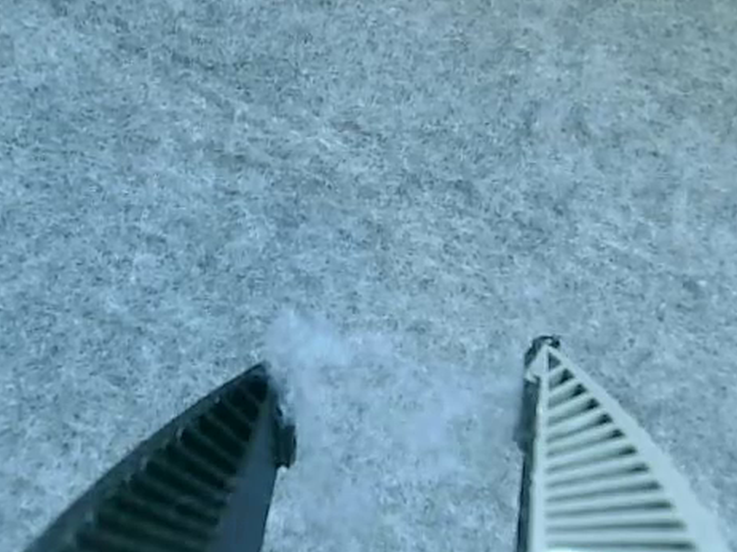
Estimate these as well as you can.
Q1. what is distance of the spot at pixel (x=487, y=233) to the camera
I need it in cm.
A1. It's about 18.4 centimetres away.

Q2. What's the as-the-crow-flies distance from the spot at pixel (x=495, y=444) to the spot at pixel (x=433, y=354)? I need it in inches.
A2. Roughly 1.0 inches in a straight line.

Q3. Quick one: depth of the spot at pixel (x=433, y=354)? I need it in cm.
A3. Somewhere near 17.5 centimetres.

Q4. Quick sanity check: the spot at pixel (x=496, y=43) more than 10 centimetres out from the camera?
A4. yes

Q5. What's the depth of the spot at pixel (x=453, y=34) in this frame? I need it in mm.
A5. That's 196 millimetres.

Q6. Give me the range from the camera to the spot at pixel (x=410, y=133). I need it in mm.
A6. Looks like 188 millimetres.

